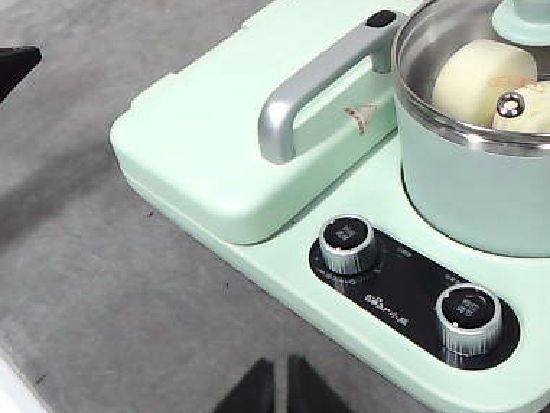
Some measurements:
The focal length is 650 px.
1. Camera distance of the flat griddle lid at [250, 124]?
17.8 in
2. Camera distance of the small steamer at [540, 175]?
12.8 in
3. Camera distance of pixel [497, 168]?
13.0 in
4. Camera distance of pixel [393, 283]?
14.7 in
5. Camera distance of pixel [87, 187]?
23.0 in
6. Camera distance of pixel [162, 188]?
17.8 in
